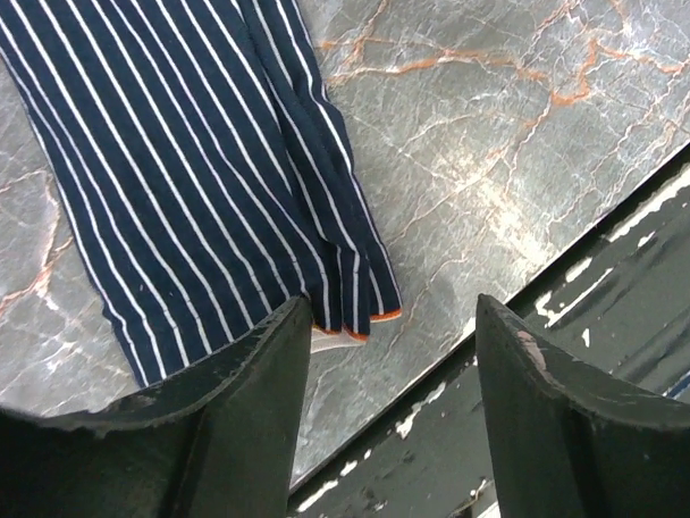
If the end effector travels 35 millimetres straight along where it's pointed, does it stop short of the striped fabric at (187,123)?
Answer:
yes
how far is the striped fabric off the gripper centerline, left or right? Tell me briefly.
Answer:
Just about 66 millimetres to the left.
